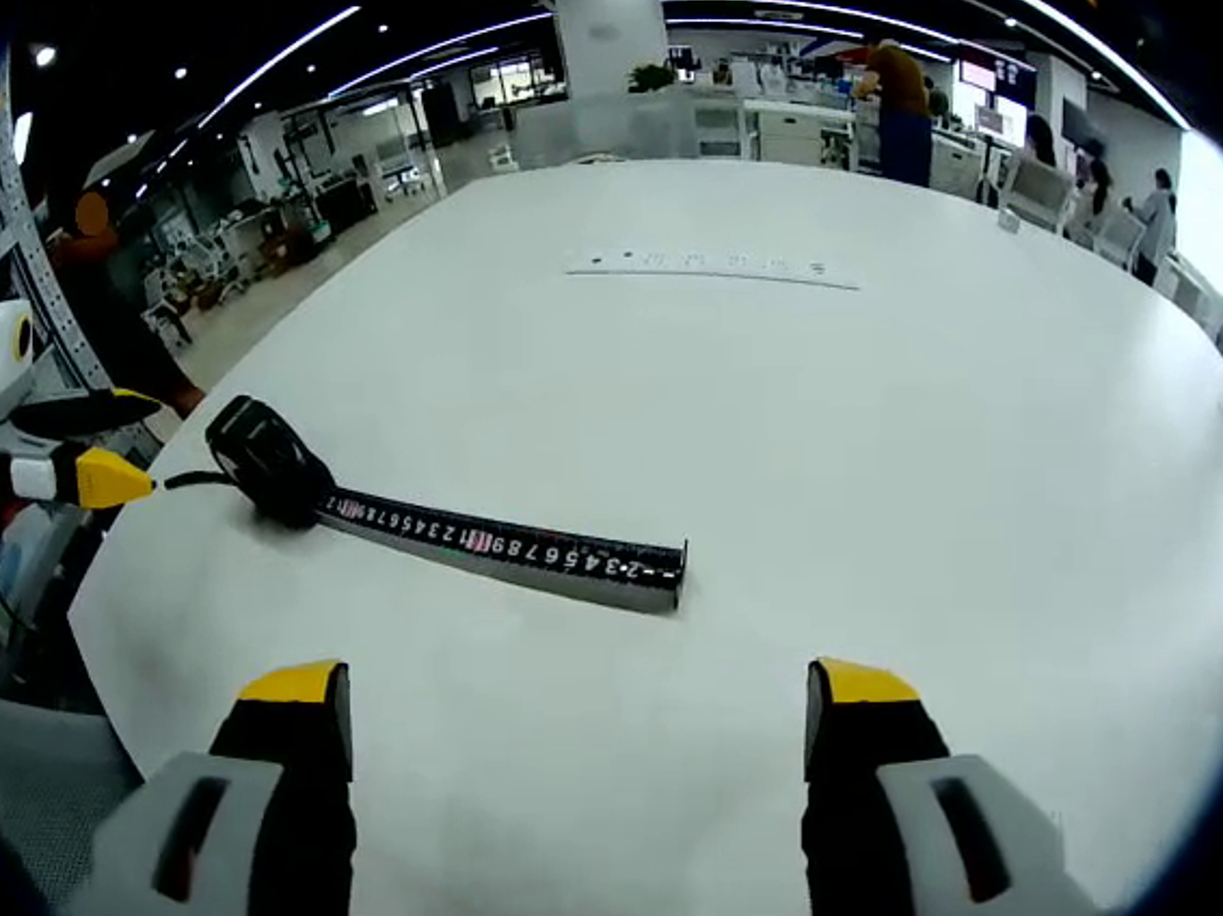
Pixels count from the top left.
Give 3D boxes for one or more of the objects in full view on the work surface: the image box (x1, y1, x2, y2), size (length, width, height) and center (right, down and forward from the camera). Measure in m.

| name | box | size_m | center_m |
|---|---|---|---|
| black tape measure | [166, 395, 687, 611] | [0.327, 0.058, 0.080] | [-0.131, 0.018, 0.218] |

